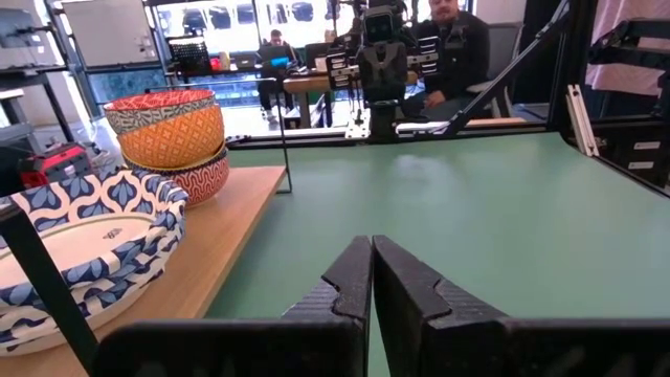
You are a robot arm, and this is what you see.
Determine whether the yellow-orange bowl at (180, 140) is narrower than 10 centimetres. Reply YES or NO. YES
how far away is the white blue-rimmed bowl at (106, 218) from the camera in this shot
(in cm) approximately 37.0 centimetres
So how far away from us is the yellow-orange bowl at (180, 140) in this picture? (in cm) approximately 37.9 centimetres
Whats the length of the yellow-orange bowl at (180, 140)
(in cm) approximately 10.8 centimetres
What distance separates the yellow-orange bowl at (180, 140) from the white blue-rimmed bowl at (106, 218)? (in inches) approximately 4.6 inches
